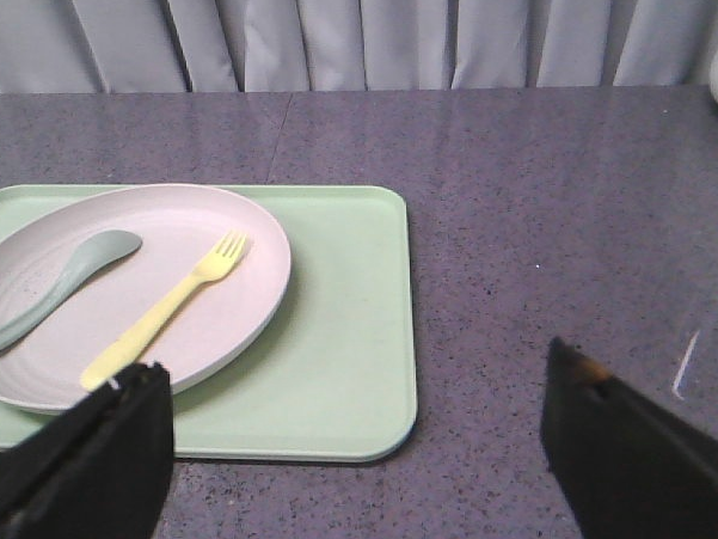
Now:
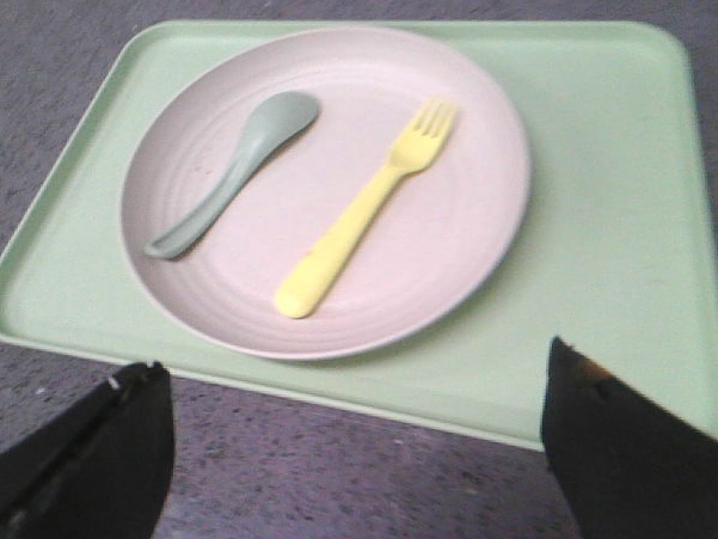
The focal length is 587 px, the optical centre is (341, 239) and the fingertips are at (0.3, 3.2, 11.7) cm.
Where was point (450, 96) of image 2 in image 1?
[246, 230]
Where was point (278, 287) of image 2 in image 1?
[85, 370]
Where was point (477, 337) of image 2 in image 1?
[248, 392]
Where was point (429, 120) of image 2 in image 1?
[227, 245]
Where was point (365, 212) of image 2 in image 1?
[167, 309]
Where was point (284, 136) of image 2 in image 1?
[108, 260]
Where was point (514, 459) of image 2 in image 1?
[268, 473]
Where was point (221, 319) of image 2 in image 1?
[28, 398]
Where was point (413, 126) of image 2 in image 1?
[215, 250]
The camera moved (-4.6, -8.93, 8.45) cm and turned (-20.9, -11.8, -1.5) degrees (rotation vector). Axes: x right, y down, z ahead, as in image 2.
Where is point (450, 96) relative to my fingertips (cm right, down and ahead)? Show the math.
Match in image 1: (246, 230)
Lens distortion: small
Without the rotation = (246, 230) rotated by (20.9, 11.8, 1.5) degrees = (370, 4)
Shift in y = 4 - 96 = -92 px
Pixels from centre = 4 - 239 = -235 px
Depth = (focal length * move down - pixels from centre * move ahead) / shift = (587 * (-8.93) - (-235) * 8.45) / (-92) = (-5241.91 - (-1985.75)) / (-92) = -3256.16 / (-92) = 35.4 cm
Right of the camera = (x - centre x) * depth / focal length = (450 - 341) * 35.4 / 587 = 6.6 cm
Down from the camera = (y - centre y) * depth / focal length = (96 - 239) * 35.4 / 587 = -8.6 cm
Offset = (right, down, depth) - fingertips = (6.6, -8.6, 35.4) - (0.3, 3.2, 11.7) = (6.3, -11.8, 23.7) cm
Between the fingers? no
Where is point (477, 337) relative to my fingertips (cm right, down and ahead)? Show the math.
Match in image 1: (248, 392)
Lens distortion: small
Without the rotation = (248, 392) rotated by (20.9, 11.8, 1.5) degrees = (371, 172)
Shift in y = 172 - 337 = -165 px
Pixels from centre = 172 - 239 = -67 px
Depth = (focal length * move down - pixels from centre * move ahead) / shift = (587 * (-8.93) - (-67) * 8.45) / (-165) = (-5241.91 - (-566.15)) / (-165) = -4675.76 / (-165) = 28.3 cm
Right of the camera = (x - centre x) * depth / focal length = (477 - 341) * 28.3 / 587 = 6.6 cm
Down from the camera = (y - centre y) * depth / focal length = (337 - 239) * 28.3 / 587 = 4.7 cm
Offset = (right, down, depth) - fingertips = (6.6, 4.7, 28.3) - (0.3, 3.2, 11.7) = (6.3, 1.5, 16.6) cm
Between the fingers? no
